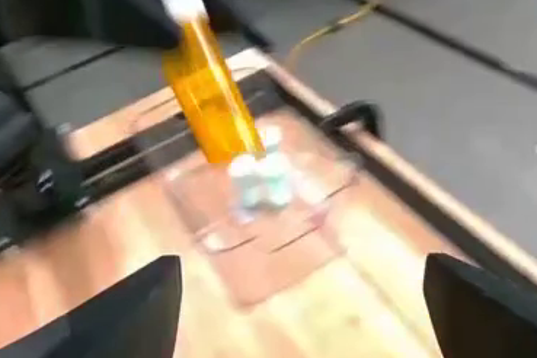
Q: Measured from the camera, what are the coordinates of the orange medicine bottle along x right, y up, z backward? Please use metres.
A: (-0.026, 0.047, -0.190)
